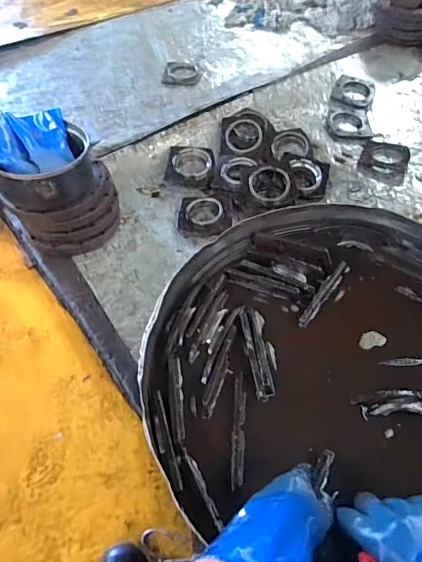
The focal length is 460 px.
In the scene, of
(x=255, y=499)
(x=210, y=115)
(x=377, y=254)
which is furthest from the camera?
(x=210, y=115)

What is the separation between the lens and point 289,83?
5.480ft

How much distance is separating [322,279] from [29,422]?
69.6 cm

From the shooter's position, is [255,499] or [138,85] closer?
[255,499]

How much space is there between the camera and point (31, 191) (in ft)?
3.52

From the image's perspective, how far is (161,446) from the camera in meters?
0.64

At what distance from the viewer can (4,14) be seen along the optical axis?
217.0 cm

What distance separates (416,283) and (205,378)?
1.360 ft

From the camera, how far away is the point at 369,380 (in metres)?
0.69

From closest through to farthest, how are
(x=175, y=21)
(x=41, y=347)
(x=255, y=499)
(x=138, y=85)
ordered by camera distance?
(x=255, y=499), (x=41, y=347), (x=138, y=85), (x=175, y=21)

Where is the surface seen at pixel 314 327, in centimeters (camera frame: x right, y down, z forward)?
(16.6, 7.1, 73.6)

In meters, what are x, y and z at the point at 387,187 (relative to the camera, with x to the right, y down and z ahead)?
(0.548, -0.293, 1.369)

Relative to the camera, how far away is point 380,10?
73.15 inches

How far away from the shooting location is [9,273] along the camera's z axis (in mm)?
1262

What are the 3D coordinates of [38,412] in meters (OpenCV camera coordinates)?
(-0.364, 0.273, 1.061)

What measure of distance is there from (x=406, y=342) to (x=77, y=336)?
0.75m

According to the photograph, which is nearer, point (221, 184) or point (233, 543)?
point (233, 543)

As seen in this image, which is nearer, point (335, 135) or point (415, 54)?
point (335, 135)

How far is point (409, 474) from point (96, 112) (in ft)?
5.03

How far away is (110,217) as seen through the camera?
4.226ft

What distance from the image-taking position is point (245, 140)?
1.51 m

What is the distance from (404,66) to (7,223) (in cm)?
165.6

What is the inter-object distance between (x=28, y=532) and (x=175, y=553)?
0.896 feet
